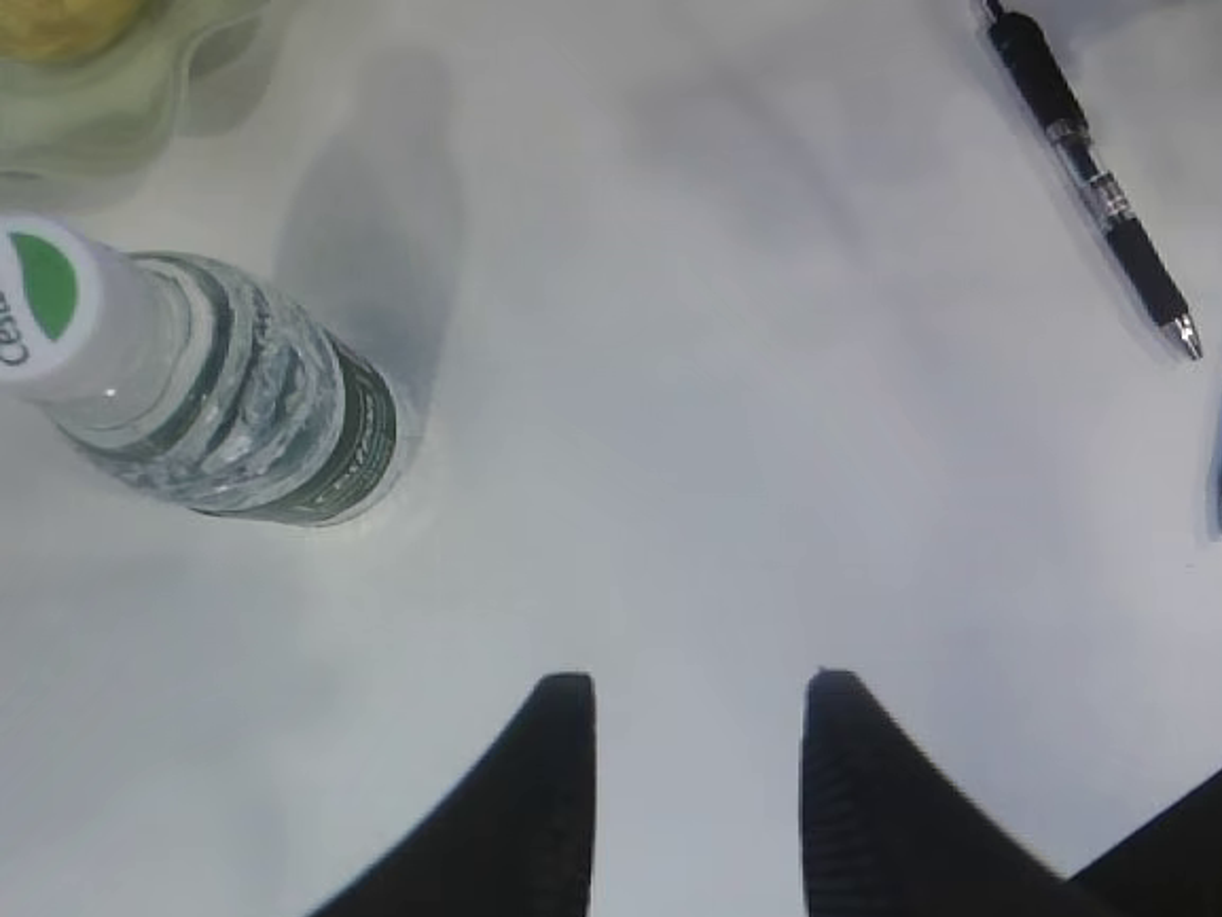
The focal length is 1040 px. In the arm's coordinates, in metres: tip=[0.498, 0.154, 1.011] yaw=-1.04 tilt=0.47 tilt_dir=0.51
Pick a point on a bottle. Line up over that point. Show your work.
Bottle: at (181, 371)
Going straight down, the gripper lands at: (682, 636)
Gap right in the picture ≈ -0.108 m
Gap up in the picture ≈ 0.062 m
Picture right, in the arm's axes = (cos(yaw), sin(yaw)) = (cos(-1.04), sin(-1.04)) = (0.506, -0.862)
Picture up, in the arm's axes = (-sin(yaw), cos(yaw)) = (0.862, 0.506)
Move = gap right * picture right + gap up * picture up = -0.108 * (0.506, -0.862) + 0.062 * (0.862, 0.506) = (-0.001, 0.124) m
Target = tip + move = (0.498, 0.154) + (-0.001, 0.124) = (0.497, 0.278) m
Distance to move = sqrt((-0.001)^2 + 0.124^2) = 0.124 m
Already lined up (within 0.02 m)? 0.124 >= 0.02, so no
